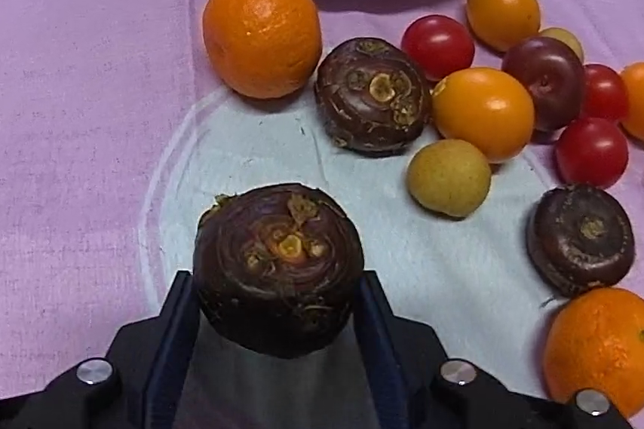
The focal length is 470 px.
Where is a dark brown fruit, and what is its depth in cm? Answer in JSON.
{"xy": [279, 261], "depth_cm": 10.3}
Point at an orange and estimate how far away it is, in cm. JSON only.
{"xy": [262, 36], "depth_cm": 14.3}
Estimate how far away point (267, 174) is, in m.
0.154
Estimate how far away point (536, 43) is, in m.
0.156
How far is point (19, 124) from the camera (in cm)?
15.7
